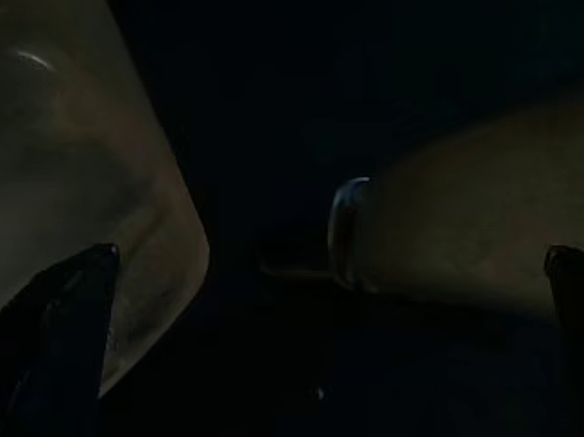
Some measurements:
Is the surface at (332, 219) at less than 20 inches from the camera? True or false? True.
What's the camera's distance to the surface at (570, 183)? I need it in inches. 6.6 inches.
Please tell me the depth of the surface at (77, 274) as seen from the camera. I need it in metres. 0.100 metres.
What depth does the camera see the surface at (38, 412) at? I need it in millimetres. 79 millimetres.
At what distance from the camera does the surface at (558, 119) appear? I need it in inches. 7.0 inches.
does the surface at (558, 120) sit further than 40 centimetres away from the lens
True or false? False.
